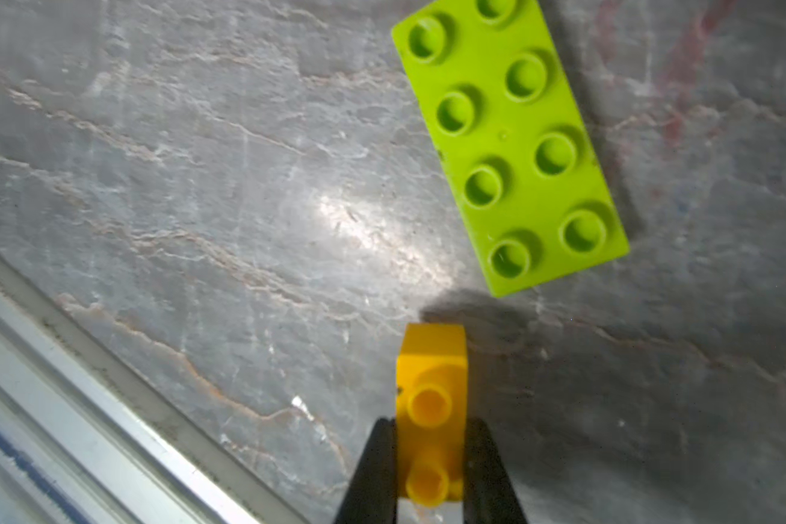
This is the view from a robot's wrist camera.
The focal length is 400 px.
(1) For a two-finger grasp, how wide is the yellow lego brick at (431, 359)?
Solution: about 1.5 cm
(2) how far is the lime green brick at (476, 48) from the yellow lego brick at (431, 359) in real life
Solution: about 6.1 cm
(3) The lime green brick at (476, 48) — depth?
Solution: about 8.4 cm
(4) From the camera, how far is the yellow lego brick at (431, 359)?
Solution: about 8.5 cm
